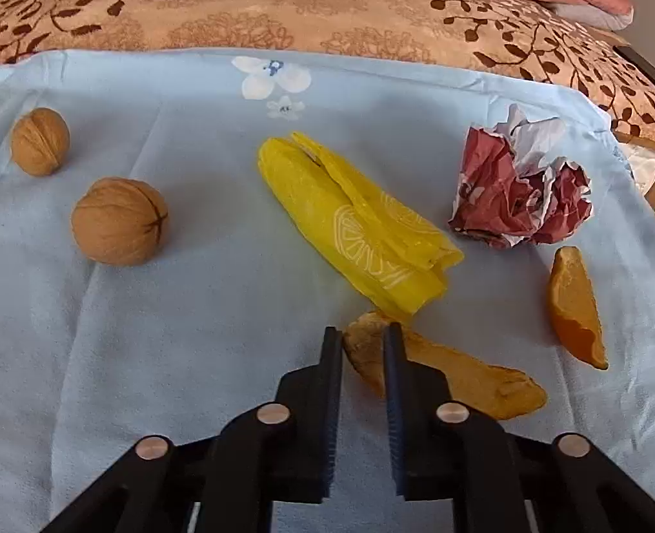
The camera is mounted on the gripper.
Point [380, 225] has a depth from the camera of 136 mm.
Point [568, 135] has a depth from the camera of 252 mm.
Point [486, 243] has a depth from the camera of 181 mm.
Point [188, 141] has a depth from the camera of 189 mm.
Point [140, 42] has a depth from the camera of 249 mm.
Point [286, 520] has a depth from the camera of 103 mm.
